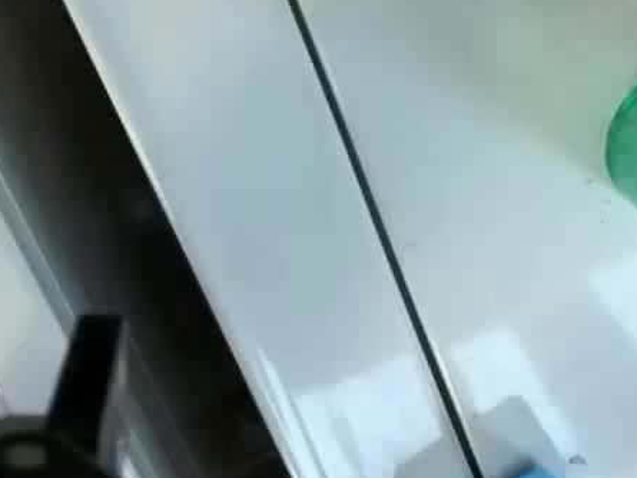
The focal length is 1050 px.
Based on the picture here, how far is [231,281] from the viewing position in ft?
1.547

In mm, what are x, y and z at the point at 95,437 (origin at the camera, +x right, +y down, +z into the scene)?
(-27, 24, 124)

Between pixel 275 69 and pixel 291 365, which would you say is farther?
pixel 291 365

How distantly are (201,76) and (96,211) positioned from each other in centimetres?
17.1

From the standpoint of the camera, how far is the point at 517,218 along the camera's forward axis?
19.18 inches

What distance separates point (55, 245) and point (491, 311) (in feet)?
0.680

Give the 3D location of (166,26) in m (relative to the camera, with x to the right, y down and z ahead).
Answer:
(-0.063, -0.088, 0.428)

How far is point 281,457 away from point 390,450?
0.056 metres

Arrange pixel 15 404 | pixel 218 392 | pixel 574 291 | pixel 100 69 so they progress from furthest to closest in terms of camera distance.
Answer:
pixel 218 392, pixel 574 291, pixel 15 404, pixel 100 69

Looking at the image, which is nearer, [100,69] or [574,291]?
[100,69]

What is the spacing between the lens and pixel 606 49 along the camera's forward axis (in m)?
0.467

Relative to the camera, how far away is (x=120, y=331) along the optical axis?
14.7 centimetres

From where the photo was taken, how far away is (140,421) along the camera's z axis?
507mm

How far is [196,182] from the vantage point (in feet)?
1.486

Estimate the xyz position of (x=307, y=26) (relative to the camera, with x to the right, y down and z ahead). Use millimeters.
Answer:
(-5, -89, 440)

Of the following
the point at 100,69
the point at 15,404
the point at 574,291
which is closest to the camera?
the point at 100,69

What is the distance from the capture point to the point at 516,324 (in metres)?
0.507

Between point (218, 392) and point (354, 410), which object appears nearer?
point (354, 410)

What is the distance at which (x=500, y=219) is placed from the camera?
1.594 feet

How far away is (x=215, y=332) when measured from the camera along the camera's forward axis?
54.3 cm

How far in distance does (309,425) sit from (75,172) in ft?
0.640

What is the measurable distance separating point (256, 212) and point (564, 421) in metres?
0.191
